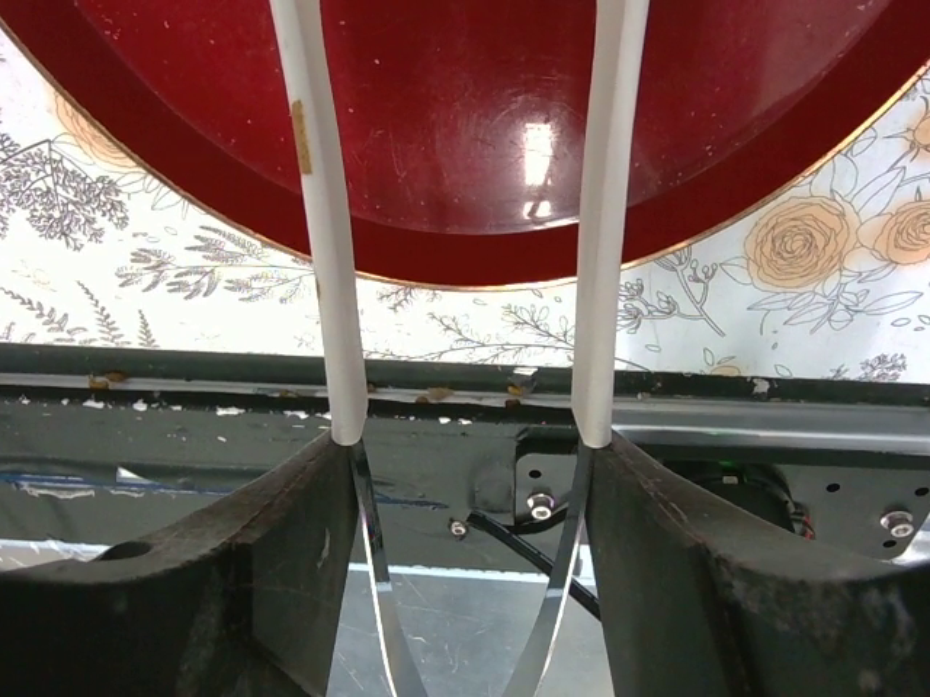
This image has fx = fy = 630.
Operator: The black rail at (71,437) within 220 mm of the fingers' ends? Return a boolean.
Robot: false
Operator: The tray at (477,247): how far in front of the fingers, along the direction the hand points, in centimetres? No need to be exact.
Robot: Around 10 cm forward.
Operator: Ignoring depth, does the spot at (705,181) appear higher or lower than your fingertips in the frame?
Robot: In the frame, the spot at (705,181) appears higher than the fingertips.
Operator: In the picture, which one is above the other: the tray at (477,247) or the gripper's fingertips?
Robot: The tray at (477,247) appears above the gripper's fingertips in the picture.
